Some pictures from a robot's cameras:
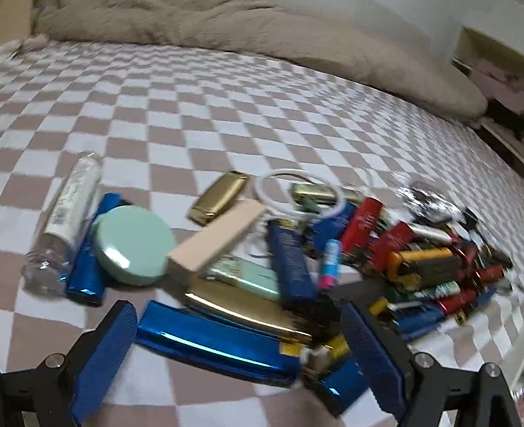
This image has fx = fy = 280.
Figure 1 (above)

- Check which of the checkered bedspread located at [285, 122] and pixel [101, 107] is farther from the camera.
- The checkered bedspread located at [285, 122].
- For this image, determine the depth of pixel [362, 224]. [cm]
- Roughly 22.4 centimeters.
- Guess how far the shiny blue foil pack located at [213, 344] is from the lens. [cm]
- Roughly 11.4 centimeters.
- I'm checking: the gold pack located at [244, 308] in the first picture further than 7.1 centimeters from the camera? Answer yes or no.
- Yes.
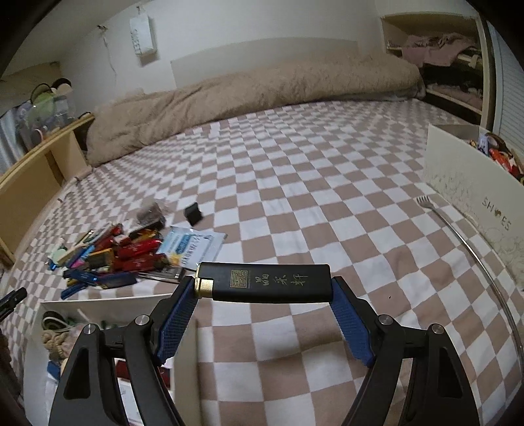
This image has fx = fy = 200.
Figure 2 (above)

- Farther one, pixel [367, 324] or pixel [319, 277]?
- Pixel [319, 277].
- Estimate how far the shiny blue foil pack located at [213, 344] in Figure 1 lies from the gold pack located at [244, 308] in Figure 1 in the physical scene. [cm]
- Roughly 2.9 centimeters.
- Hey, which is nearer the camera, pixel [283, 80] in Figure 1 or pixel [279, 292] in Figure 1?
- Pixel [279, 292] in Figure 1.
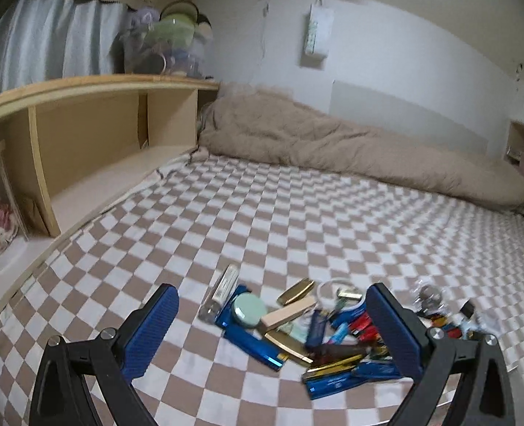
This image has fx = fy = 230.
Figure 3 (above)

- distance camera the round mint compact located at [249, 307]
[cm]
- Roughly 28.2 centimeters.
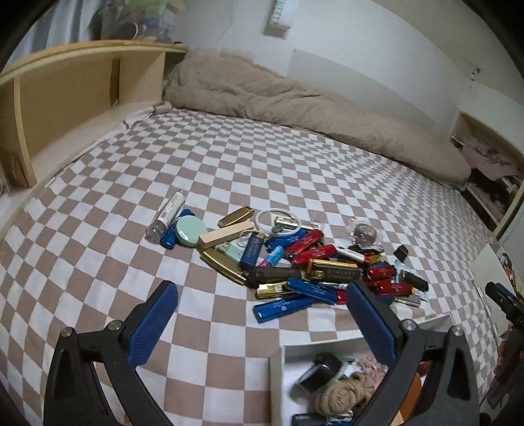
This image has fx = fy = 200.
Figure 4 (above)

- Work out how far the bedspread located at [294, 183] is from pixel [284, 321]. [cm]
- Roughly 33.5 centimeters.
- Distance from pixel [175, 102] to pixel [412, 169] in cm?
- Roughly 125.7 centimeters.
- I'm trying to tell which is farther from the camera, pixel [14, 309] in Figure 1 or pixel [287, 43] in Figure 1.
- Pixel [287, 43] in Figure 1.
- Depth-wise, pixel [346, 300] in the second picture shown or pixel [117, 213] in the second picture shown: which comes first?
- Pixel [346, 300] in the second picture shown.
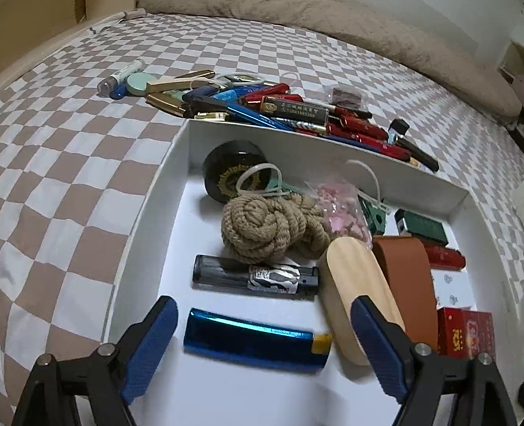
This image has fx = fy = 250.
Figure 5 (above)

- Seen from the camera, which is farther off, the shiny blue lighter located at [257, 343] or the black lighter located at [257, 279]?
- The black lighter.
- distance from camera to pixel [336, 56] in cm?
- Roughly 57.1 centimeters.
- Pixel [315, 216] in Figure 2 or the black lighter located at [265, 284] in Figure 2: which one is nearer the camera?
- The black lighter located at [265, 284] in Figure 2.
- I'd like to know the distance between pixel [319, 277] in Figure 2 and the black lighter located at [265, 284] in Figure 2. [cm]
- Roughly 3.0 centimeters.
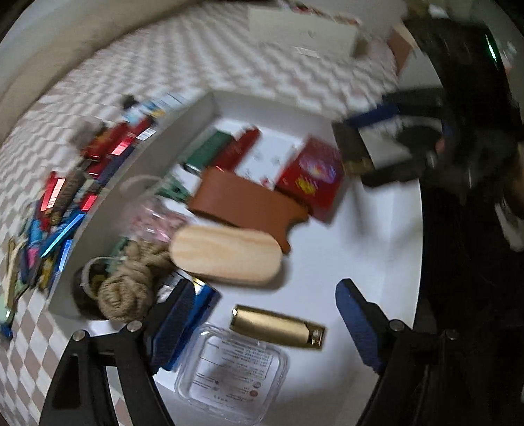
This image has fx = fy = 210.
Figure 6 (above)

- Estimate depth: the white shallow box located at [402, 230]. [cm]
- Roughly 19.4 centimeters.
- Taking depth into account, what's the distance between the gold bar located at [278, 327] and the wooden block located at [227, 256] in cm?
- Roughly 6.7 centimeters.
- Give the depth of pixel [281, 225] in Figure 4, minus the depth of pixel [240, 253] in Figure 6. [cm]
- 18.3 centimeters.
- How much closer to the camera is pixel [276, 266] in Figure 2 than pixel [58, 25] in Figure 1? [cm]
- 30.7 centimeters.
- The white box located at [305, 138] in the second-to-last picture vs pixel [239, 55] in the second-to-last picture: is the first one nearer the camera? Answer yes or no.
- Yes.
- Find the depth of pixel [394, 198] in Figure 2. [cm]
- Roughly 26.9 centimeters.
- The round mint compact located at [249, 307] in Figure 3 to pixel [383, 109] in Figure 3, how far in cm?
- Roughly 117.2 centimeters.
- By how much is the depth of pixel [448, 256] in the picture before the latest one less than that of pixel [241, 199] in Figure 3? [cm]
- 39.0 centimeters.
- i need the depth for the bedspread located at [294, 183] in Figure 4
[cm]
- Roughly 47.3 centimeters.
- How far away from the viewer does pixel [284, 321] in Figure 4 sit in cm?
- Roughly 22.3 centimeters.
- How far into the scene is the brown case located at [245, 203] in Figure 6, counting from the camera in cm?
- Roughly 19.1 centimeters.
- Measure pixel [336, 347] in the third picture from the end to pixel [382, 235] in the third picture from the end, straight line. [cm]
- Roughly 31.1 centimeters.
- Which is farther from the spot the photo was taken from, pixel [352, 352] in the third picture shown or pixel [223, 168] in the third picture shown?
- Pixel [223, 168] in the third picture shown.
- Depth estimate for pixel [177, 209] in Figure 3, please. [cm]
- Roughly 49.2 centimeters.
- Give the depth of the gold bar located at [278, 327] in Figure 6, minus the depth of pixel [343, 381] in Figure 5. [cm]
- 2.7 centimeters.
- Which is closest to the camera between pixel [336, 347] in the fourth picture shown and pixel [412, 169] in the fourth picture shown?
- Pixel [336, 347] in the fourth picture shown.
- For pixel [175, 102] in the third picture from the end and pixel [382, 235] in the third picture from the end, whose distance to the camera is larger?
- Pixel [175, 102] in the third picture from the end.
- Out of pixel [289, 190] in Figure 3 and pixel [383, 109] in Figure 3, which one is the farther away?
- Pixel [383, 109] in Figure 3.
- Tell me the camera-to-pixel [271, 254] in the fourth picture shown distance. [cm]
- Roughly 28.5 centimeters.
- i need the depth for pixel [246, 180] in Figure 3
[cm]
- Roughly 69.7 centimeters.
